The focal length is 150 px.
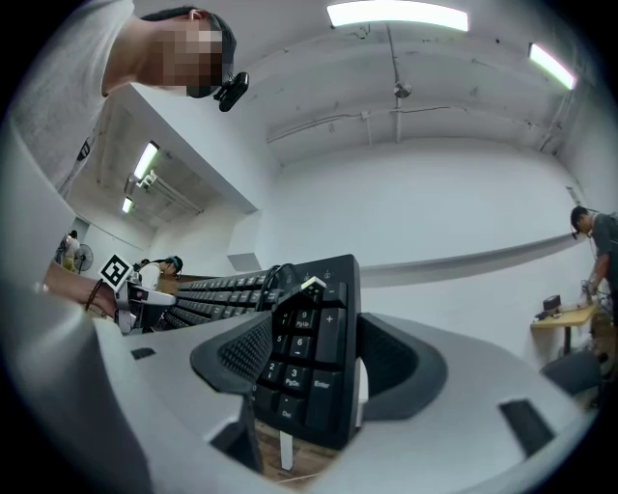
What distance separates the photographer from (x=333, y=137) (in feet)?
3.28

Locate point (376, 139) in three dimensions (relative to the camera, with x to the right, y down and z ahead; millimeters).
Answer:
(514, -822, 960)

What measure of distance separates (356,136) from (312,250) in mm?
962

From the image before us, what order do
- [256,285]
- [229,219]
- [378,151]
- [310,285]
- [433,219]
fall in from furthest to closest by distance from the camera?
[229,219]
[378,151]
[433,219]
[256,285]
[310,285]

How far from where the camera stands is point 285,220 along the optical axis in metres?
0.91

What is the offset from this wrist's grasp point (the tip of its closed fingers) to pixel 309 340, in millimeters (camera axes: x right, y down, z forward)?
(6, 20, -9)

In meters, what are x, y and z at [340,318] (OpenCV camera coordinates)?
(0.021, 0.056, 0.099)

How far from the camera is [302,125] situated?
37.20 inches

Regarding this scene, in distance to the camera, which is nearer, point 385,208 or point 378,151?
point 385,208

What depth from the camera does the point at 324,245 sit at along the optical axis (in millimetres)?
759

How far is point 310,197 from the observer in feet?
3.01

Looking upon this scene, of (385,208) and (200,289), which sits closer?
(200,289)

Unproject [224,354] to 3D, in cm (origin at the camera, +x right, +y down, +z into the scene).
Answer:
(-4.3, 5.6, 5.6)

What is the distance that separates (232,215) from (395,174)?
3.987ft

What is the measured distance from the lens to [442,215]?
620 mm

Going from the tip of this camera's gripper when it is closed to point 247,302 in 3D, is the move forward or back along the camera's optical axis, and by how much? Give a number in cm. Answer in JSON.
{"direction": "forward", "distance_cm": 2.3}

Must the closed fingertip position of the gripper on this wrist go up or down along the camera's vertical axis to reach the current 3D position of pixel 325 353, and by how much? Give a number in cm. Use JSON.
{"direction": "down", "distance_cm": 2.3}

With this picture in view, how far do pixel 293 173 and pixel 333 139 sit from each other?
0.43m

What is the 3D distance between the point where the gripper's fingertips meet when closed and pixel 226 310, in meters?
0.09

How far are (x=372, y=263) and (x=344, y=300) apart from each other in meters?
0.61

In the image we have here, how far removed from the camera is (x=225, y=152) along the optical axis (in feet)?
2.43

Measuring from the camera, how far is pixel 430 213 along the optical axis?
0.64 m

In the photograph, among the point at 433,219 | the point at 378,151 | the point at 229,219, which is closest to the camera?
the point at 433,219

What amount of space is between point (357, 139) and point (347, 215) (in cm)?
72.3

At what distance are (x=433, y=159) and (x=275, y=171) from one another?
1227mm

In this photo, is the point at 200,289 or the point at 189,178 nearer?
the point at 200,289

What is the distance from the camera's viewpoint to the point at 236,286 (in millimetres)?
149
